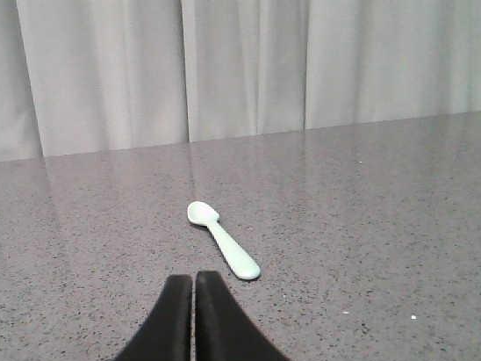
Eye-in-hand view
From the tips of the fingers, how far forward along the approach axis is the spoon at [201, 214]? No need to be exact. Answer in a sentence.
The axial distance from the jaws to the spoon at [201, 214] is 33cm.
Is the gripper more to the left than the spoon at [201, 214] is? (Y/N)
Y
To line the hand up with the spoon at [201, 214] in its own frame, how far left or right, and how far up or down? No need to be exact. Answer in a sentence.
To center the spoon at [201, 214] on the tool axis, the gripper moves 2cm to the right and 12cm down.
